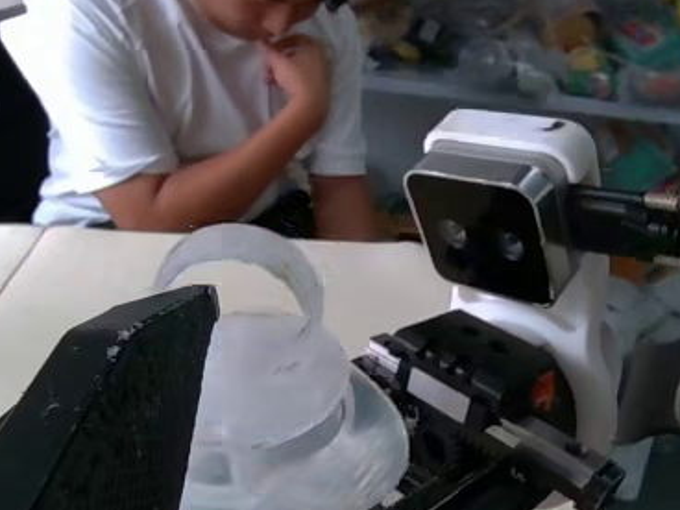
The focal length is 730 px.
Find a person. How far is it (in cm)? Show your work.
Pixel: (224, 54)
Endpoints: (36, 30), (357, 25)
Apparent size = sqrt((357 - 36)**2 + (30 - 25)**2) = 321 px
True size ~ 41.6 cm
Depth = focal length * true size / apparent size = 730 * 41.6 / 321 = 94.6 cm
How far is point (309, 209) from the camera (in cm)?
113.3
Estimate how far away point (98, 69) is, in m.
0.83
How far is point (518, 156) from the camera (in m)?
0.20
